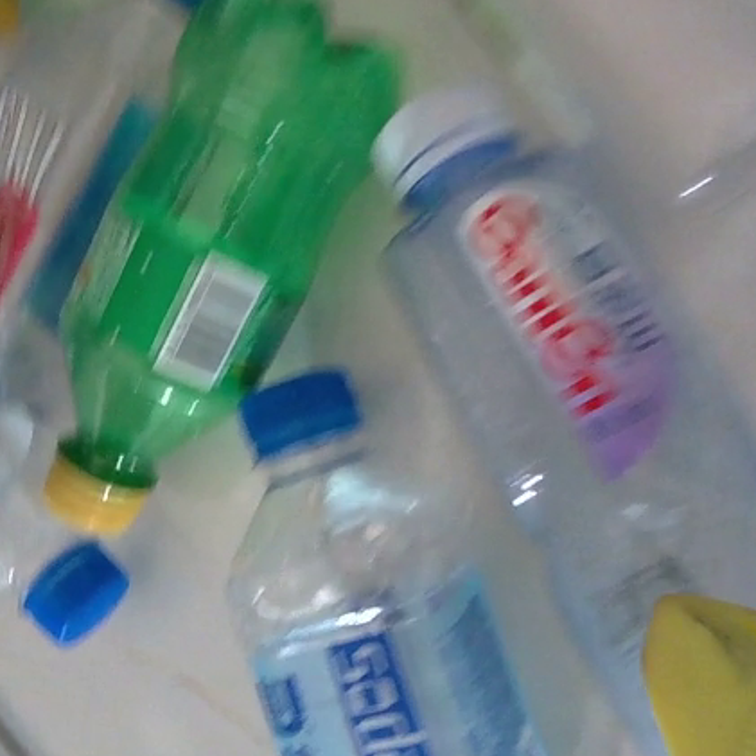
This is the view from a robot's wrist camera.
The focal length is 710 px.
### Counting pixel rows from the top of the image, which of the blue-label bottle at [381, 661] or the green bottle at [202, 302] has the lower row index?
the green bottle

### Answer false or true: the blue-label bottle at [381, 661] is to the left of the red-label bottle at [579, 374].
true

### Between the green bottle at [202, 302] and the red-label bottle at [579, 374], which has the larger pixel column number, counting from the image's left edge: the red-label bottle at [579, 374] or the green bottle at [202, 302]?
the red-label bottle

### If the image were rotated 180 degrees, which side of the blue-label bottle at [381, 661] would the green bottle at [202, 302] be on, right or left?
right

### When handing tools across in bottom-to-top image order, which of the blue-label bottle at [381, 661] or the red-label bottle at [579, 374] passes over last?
the red-label bottle

